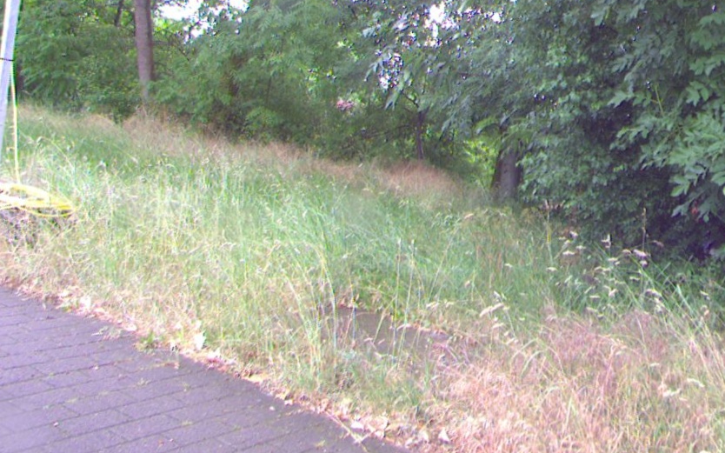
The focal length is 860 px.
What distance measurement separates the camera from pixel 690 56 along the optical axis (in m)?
4.32

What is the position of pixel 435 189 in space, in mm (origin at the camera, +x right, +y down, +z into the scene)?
(1202, -587, 14169)

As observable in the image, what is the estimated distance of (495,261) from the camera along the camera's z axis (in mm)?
5813

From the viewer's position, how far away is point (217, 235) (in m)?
6.34

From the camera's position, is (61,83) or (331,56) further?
(61,83)

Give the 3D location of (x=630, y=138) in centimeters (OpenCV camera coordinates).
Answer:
(168, -52, 520)

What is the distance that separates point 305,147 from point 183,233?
10014 millimetres

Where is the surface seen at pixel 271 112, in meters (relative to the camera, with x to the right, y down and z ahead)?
(-1.75, -2.20, 17.79)

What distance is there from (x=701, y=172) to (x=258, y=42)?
10909 millimetres

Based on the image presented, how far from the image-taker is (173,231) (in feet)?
22.2

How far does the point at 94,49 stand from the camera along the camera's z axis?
1895 cm

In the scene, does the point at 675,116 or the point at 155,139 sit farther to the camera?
the point at 155,139

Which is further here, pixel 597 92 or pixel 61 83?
pixel 61 83

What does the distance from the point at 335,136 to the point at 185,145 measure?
3077 millimetres

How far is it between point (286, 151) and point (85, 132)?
10.2 ft

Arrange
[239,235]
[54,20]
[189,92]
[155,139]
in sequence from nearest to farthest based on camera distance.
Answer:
[239,235] → [155,139] → [189,92] → [54,20]

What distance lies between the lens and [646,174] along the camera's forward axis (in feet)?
18.3

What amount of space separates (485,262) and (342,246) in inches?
51.6

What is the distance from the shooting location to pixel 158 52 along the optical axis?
18874 mm

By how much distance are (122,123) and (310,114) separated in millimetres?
3277

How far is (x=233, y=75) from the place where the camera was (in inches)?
652

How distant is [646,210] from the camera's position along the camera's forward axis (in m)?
6.10

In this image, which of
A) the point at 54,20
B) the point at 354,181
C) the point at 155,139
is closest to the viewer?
the point at 354,181
